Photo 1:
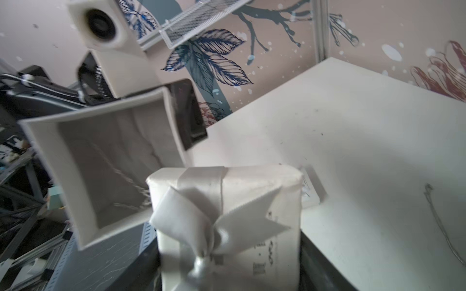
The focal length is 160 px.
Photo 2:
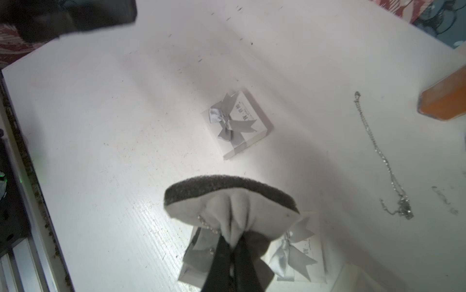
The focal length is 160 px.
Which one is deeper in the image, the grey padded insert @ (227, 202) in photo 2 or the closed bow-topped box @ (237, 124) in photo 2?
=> the closed bow-topped box
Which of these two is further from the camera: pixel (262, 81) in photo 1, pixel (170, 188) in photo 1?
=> pixel (262, 81) in photo 1
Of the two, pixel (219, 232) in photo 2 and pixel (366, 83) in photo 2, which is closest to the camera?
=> pixel (219, 232) in photo 2
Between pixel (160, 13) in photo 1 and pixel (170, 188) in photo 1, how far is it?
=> 65.0 centimeters
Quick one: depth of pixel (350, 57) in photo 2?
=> 30.7 centimeters
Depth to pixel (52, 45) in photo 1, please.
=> 51.3 centimeters
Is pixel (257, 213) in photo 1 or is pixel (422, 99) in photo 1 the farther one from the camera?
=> pixel (422, 99) in photo 1
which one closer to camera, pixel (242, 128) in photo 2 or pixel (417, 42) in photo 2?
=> pixel (242, 128) in photo 2
